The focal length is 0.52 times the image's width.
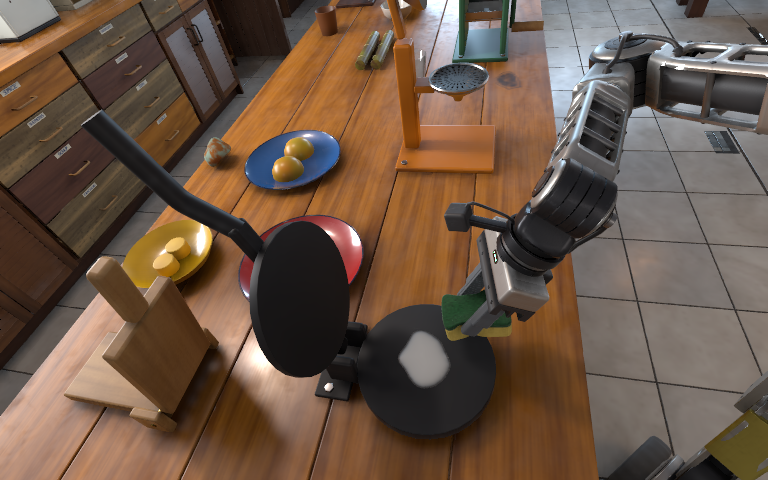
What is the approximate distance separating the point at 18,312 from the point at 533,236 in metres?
2.163

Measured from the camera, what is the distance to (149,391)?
1.626ft

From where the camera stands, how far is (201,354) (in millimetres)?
603

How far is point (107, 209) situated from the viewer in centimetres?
209.9

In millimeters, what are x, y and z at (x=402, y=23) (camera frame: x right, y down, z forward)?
(34, -393, 742)

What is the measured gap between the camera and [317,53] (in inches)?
55.15

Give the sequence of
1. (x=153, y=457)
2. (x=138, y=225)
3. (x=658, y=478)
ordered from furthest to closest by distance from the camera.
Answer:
(x=138, y=225) → (x=658, y=478) → (x=153, y=457)

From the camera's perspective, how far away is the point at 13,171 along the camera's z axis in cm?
167.1

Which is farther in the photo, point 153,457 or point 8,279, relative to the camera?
point 8,279

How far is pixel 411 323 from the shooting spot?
605 millimetres

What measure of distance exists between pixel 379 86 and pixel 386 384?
0.899 meters

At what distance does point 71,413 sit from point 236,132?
0.747 m

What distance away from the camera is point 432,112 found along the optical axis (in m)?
1.048

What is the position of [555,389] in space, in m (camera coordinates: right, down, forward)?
(0.228, 0.199, 0.543)

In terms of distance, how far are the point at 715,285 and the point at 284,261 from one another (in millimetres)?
1772

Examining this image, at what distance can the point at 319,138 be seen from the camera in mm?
1014

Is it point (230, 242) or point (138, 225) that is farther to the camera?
point (138, 225)

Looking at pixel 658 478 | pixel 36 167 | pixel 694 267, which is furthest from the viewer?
pixel 36 167

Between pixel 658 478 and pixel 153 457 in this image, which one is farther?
pixel 658 478

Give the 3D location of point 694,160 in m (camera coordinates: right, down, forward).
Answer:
(1.548, -0.396, 2.037)

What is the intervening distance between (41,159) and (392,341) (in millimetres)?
1973

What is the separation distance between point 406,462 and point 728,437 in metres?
0.544

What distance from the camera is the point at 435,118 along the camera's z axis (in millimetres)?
1027
